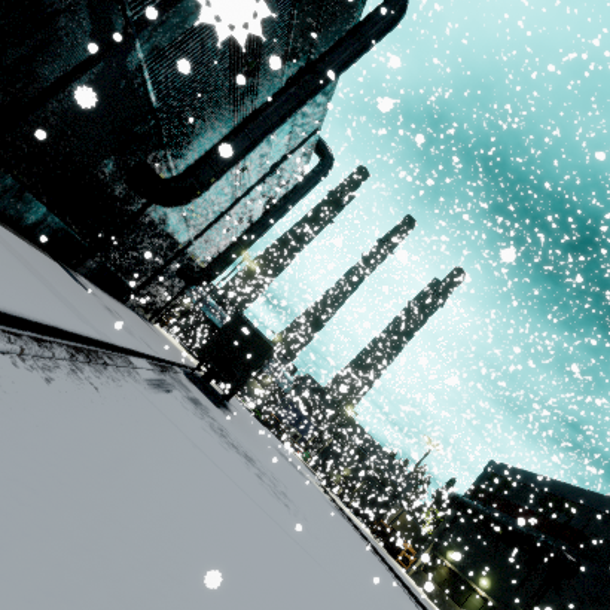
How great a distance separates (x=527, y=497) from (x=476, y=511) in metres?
3.45

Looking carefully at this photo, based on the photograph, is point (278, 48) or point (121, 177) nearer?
point (121, 177)

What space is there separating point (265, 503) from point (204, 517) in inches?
198

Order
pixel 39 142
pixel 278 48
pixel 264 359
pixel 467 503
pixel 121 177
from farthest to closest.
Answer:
pixel 467 503 > pixel 264 359 > pixel 278 48 > pixel 121 177 > pixel 39 142

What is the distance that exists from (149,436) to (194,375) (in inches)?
887

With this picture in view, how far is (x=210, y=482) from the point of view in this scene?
7725 mm

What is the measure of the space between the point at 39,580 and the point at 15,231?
1236cm

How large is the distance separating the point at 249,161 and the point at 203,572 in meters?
21.7

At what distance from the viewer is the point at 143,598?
3.13 m

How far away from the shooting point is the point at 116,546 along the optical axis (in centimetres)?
343

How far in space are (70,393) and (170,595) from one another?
308 centimetres

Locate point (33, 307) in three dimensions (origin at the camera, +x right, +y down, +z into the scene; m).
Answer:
(-3.56, 0.06, 6.42)

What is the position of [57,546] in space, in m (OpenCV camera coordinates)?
(-1.48, 1.46, 2.85)

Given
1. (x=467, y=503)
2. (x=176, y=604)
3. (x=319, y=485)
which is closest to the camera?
(x=176, y=604)

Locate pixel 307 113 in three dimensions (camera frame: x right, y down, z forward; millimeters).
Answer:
(172, -9740, 25001)

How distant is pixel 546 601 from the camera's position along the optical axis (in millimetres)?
23344

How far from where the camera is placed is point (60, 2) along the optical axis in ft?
29.4

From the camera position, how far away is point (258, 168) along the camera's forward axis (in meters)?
25.8

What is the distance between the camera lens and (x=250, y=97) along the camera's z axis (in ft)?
59.7

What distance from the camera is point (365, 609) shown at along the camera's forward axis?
9476 millimetres

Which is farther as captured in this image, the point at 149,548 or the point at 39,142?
the point at 39,142

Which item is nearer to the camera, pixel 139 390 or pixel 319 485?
pixel 139 390

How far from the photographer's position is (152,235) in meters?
21.4
